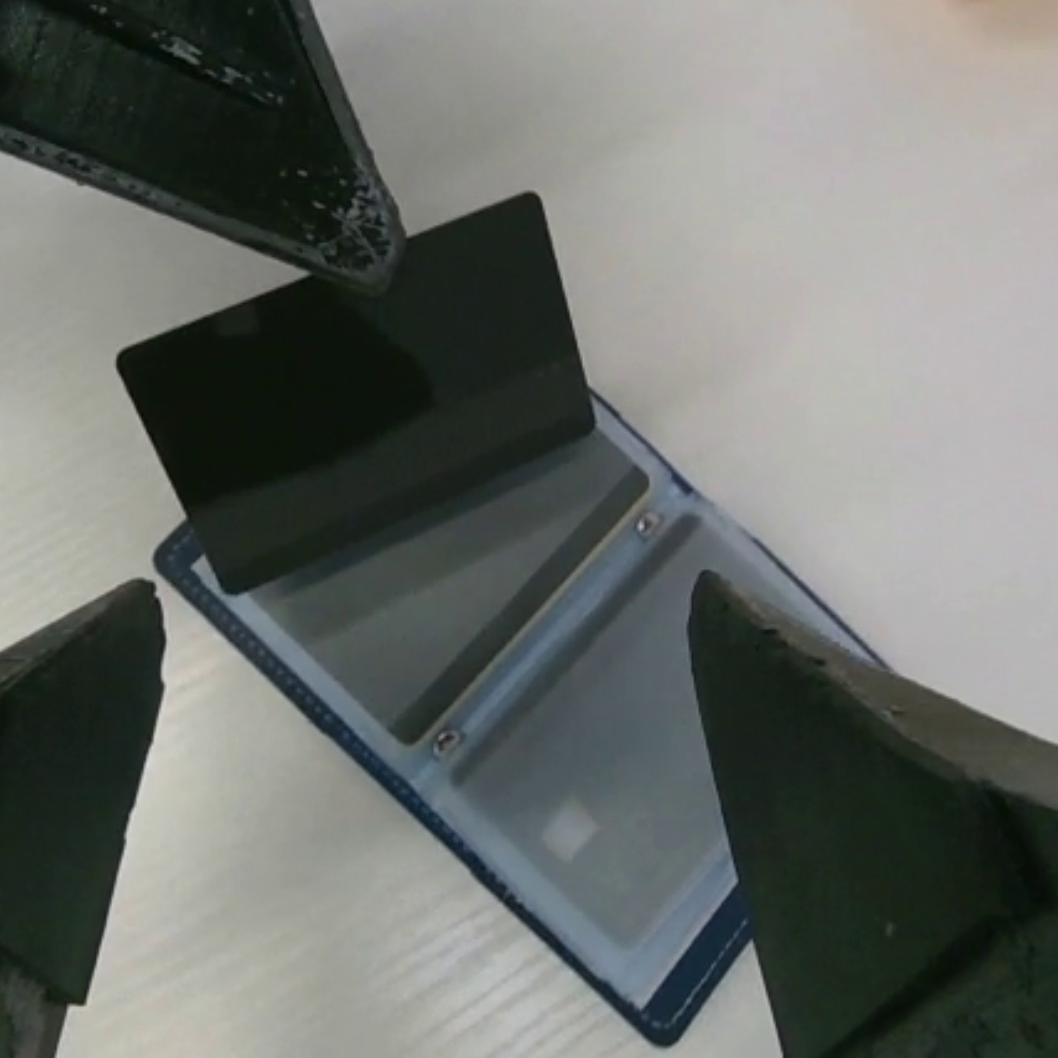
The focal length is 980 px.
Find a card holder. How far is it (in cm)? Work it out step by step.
Pixel: (489, 650)
Endpoints: (405, 806), (698, 497)
Span in pixels = sqrt((698 - 405)^2 + (806 - 497)^2) = 426 px
Actual span: about 10.0 cm
Distance from the camera = focal length * actual span / span in pixels = 980 * 10.0 / 426 = 23.0 cm
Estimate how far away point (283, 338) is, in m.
0.180
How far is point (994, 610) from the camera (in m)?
0.243
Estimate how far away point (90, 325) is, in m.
0.235
